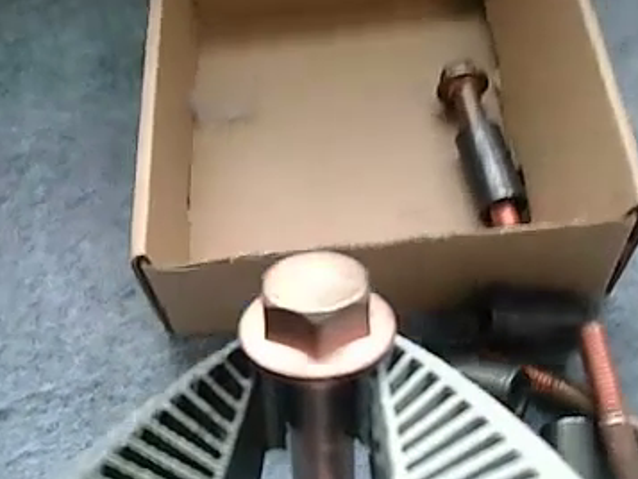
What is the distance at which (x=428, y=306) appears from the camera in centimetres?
27.2

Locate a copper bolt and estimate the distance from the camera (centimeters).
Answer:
[320, 456], 11.6 centimeters

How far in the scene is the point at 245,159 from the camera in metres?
0.31

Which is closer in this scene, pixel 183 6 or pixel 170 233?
pixel 170 233

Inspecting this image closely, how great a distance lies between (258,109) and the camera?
0.33 m

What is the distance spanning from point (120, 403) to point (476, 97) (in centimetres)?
16.8

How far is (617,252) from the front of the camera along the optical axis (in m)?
0.24

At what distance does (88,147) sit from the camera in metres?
0.33

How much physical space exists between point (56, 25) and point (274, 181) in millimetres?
138

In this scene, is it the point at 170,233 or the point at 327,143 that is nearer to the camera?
the point at 170,233

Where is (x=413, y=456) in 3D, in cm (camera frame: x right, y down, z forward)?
(1.1, 2.5, 9.4)

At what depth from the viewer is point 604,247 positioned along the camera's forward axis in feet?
0.79

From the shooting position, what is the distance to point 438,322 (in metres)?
0.27

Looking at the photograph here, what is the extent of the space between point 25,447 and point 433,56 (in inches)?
8.38

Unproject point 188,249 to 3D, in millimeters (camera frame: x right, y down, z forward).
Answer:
(-47, 3, 290)

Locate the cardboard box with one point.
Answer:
(377,268)

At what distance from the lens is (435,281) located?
0.26 metres

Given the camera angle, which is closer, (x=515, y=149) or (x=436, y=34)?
(x=515, y=149)
